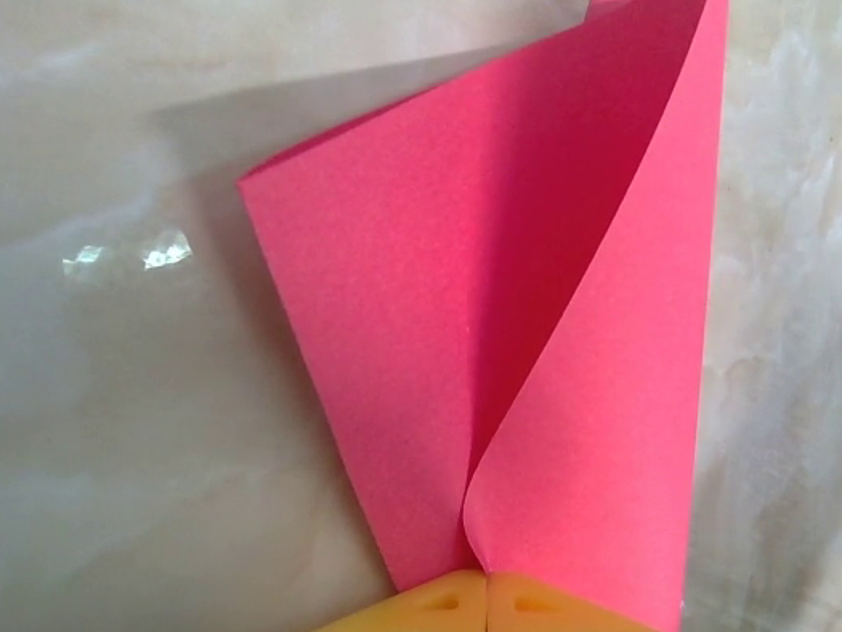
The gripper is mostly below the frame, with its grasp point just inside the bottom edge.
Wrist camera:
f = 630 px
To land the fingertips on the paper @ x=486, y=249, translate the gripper 0.0 cm left, 5.1 cm up and 0.7 cm forward.
